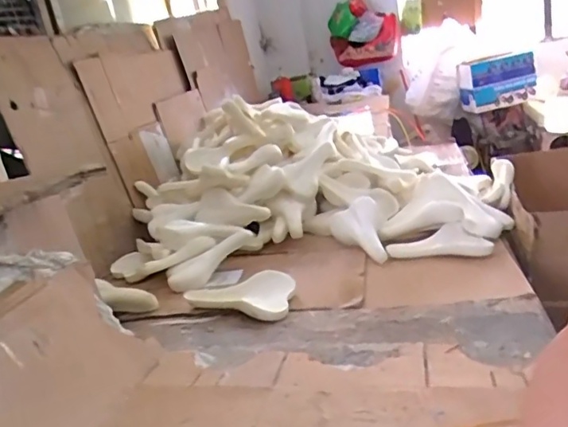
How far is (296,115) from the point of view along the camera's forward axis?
6.754 feet

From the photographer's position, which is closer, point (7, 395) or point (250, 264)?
point (7, 395)

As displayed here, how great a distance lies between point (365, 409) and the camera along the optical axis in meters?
0.786

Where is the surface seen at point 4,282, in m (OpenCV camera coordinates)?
(-0.450, 0.111, 0.844)

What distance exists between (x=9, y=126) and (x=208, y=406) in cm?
118.2

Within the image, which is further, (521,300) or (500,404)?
(521,300)

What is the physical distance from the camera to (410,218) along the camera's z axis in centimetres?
152.2

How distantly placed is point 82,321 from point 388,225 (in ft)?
3.056

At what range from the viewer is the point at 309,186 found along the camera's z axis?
1778mm

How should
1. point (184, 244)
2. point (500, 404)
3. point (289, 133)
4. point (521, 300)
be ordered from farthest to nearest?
point (289, 133) > point (184, 244) > point (521, 300) > point (500, 404)

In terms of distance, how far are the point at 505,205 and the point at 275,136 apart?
855 millimetres

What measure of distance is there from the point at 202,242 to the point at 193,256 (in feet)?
0.161

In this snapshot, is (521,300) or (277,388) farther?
(521,300)

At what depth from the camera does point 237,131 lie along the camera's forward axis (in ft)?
6.864

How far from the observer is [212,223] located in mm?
1637

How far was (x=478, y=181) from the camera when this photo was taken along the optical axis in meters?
1.755

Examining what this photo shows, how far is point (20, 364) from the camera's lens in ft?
2.584

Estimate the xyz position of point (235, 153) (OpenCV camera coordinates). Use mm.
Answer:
(-185, -227, 1987)

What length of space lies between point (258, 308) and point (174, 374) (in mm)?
306

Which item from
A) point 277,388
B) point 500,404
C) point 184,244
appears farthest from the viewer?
point 184,244

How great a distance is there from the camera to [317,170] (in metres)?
1.822

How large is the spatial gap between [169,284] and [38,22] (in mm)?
1312

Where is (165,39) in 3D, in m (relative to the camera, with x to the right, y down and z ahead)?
(-0.550, -0.804, 2.428)
